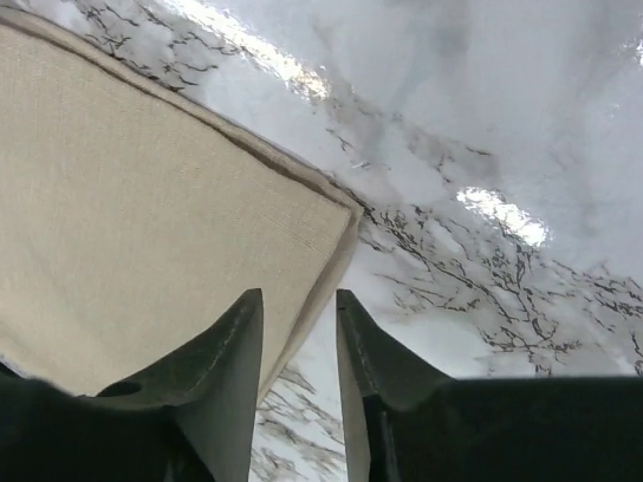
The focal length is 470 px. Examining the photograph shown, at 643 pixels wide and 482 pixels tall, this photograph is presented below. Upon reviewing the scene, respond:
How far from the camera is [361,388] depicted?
0.246 feet

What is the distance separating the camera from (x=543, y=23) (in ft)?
0.46

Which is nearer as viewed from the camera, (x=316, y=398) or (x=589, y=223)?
(x=589, y=223)

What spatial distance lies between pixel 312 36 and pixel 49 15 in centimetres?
12.4

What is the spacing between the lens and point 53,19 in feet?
0.66

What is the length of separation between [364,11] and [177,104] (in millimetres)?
90

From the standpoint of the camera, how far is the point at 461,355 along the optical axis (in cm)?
21.4

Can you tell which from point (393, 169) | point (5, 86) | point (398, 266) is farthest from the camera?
point (5, 86)

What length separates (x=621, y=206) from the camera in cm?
15.9

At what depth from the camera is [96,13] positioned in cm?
19.1

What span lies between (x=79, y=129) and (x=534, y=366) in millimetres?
241

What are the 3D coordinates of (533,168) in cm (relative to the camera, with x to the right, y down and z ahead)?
(7.4, -2.6, 16.2)

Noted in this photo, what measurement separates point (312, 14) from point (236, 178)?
0.254ft

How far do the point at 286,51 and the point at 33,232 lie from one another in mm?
204

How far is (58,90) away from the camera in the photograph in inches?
8.56

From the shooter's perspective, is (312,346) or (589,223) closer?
(589,223)

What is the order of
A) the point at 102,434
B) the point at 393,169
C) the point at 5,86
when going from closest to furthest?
1. the point at 102,434
2. the point at 393,169
3. the point at 5,86

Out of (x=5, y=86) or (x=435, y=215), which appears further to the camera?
(x=5, y=86)

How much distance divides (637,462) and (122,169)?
0.779 feet

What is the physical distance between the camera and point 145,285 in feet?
0.88

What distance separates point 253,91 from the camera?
0.18 m

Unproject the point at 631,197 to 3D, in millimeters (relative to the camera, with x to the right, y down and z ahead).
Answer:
(105, -15, 156)

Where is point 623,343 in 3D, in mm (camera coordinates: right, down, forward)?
(120, 41, 184)
